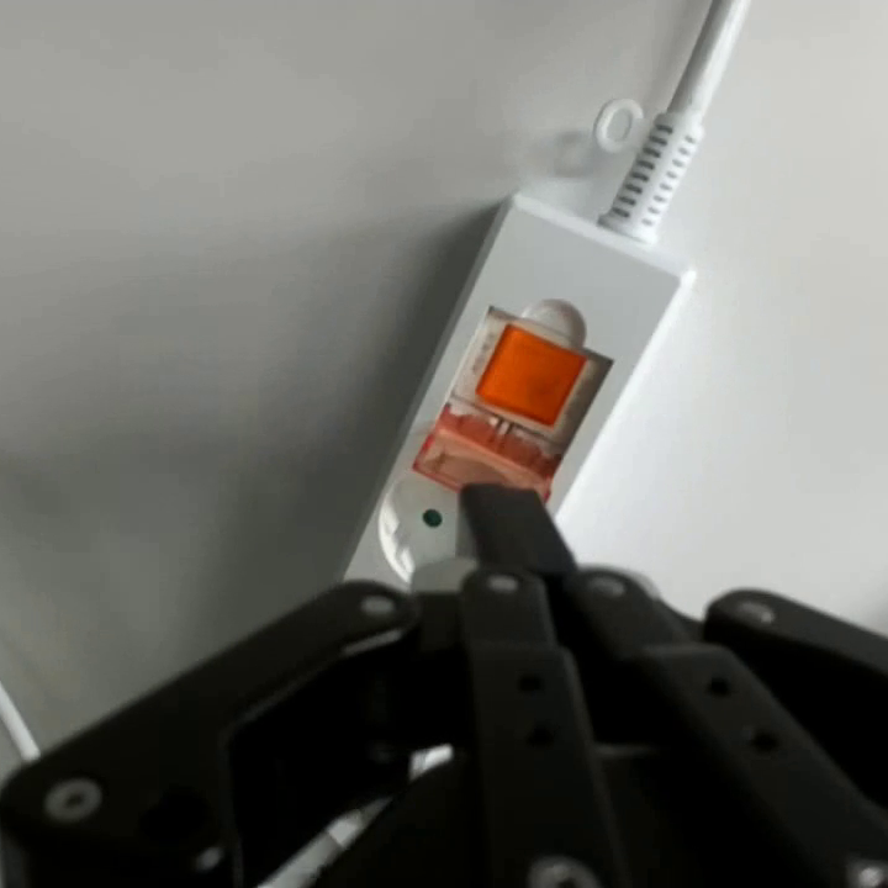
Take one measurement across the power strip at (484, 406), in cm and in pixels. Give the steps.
True size ≈ 4.8 cm
Opposite edges: (427, 380), (588, 453)
Apparent size = sqrt((588 - 427)^2 + (453 - 380)^2) = 177 px
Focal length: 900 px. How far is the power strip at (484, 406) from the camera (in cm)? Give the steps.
Depth = focal length * true size / apparent size = 900 * 4.8 / 177 = 24.4 cm
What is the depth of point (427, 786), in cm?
9.2
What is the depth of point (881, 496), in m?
0.25
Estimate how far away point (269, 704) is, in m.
0.10
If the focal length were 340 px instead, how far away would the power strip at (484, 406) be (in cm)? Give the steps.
Depth = focal length * true size / apparent size = 340 * 4.8 / 177 = 9.2 cm
